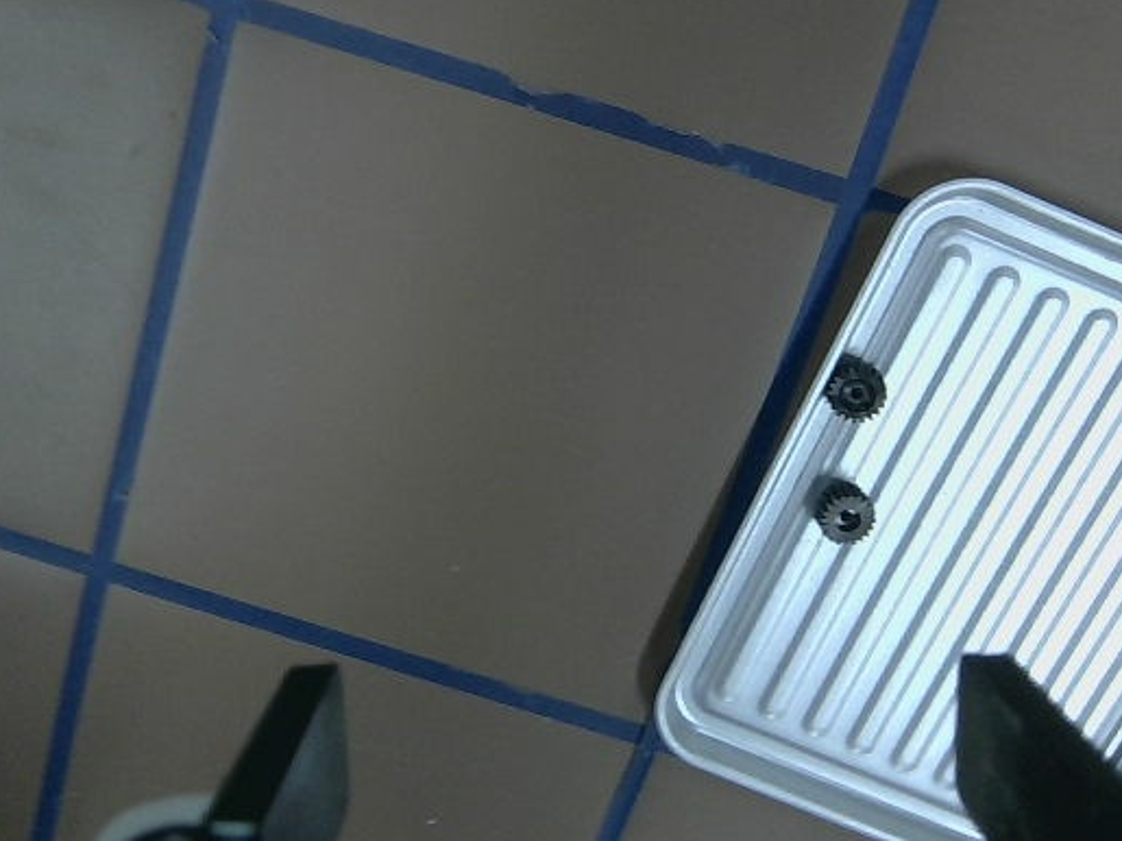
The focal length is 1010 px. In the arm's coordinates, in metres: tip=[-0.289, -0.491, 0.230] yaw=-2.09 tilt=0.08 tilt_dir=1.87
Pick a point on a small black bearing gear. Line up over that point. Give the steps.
Small black bearing gear: pixel (857, 393)
Where the gripper would land: (634, 364)
Gap right in the picture ~ 0.082 m
Gap up in the picture ~ -0.009 m
Picture right, in the arm's axes = (cos(yaw), sin(yaw)) = (cos(-2.09), sin(-2.09)) = (-0.496, -0.868)
Picture up, in the arm's axes = (-sin(yaw), cos(yaw)) = (0.868, -0.496)
Move = gap right * picture right + gap up * picture up = 0.082 * (-0.496, -0.868) + (-0.009) * (0.868, -0.496) = (-0.048, -0.067) m
New position = tip + move = (-0.289, -0.491) + (-0.048, -0.067) = (-0.337, -0.558) m
Length of the move = sqrt((-0.048)**2 + (-0.067)**2) = 0.082 m
Lined up before moving (within 0.02 m)? 0.082 >= 0.02, so no
